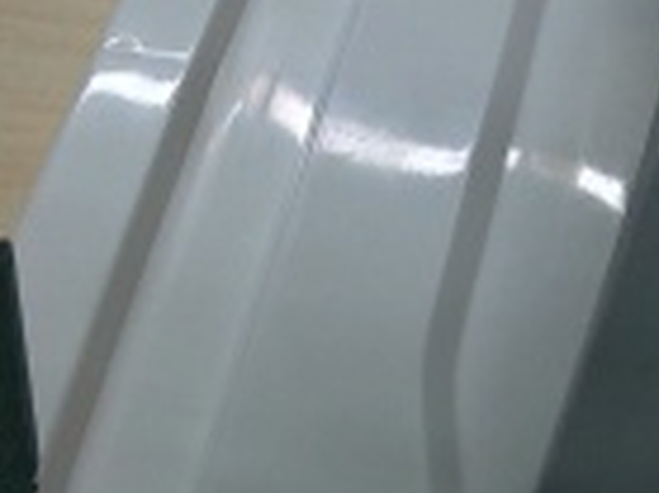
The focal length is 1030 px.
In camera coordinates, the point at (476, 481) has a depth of 12.5 cm.
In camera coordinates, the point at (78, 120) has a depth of 15.4 cm.
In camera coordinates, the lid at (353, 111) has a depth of 15.0 cm.
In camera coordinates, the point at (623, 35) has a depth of 14.7 cm.
